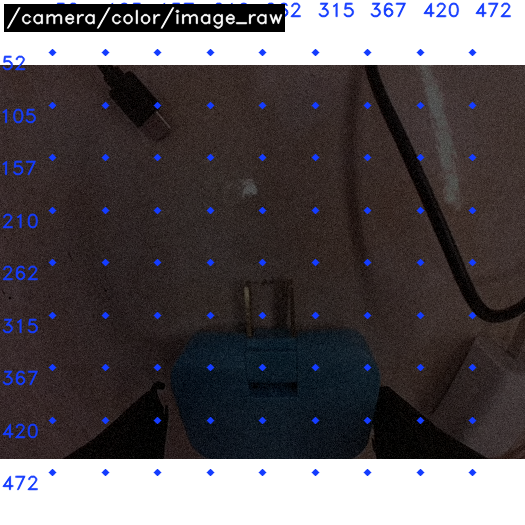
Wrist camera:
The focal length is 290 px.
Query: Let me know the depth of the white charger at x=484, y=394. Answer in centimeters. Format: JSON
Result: {"value_cm": 6.9}
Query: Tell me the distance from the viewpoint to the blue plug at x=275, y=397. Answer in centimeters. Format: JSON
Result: {"value_cm": 8.0}
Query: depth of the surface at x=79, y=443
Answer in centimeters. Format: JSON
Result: {"value_cm": 12.9}
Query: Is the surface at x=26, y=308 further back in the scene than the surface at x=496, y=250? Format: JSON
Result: {"value": true}
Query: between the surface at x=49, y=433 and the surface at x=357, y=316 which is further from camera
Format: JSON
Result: {"value": "surface at x=49, y=433"}
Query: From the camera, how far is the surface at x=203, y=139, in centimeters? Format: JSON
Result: {"value_cm": 7.7}
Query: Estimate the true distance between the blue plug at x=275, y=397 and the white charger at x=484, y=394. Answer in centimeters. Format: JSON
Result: {"value_cm": 7.0}
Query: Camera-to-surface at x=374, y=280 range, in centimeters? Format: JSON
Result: {"value_cm": 8.4}
